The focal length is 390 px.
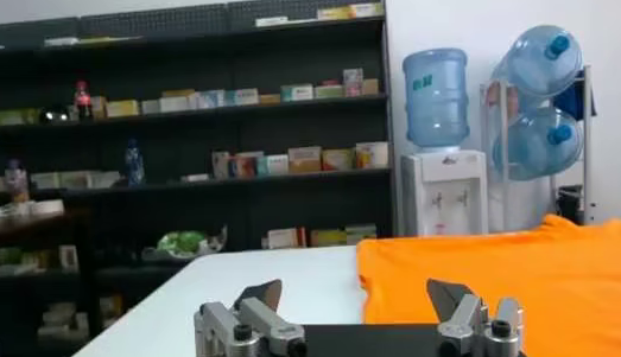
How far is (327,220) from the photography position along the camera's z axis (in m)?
1.95

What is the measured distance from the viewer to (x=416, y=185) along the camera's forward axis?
1.54 m

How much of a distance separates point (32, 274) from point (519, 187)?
2.39 meters

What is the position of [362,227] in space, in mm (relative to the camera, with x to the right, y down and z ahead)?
(254, 235, 1857)

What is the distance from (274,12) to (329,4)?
0.26 m

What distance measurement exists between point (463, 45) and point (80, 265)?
199.3 centimetres

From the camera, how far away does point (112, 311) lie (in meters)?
1.97

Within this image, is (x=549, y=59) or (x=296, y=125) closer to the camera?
(x=549, y=59)

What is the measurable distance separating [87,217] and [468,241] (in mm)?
1591

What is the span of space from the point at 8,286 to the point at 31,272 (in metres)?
0.31

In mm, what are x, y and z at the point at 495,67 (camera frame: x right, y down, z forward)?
(899, -540, 1841)

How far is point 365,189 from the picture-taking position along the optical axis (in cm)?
191.1

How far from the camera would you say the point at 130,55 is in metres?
1.86

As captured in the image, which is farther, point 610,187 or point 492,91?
point 610,187

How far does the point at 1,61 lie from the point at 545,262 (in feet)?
7.41

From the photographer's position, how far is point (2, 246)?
7.089ft

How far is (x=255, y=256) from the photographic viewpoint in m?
0.66

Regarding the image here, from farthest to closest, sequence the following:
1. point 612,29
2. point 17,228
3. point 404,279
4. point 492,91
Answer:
point 612,29
point 492,91
point 17,228
point 404,279

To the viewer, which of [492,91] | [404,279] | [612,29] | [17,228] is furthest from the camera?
[612,29]

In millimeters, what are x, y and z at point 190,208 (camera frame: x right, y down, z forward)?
(-599, 152, 2012)

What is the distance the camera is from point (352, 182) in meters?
1.92

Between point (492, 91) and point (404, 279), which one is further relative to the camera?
point (492, 91)

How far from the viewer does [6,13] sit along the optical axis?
2.05m
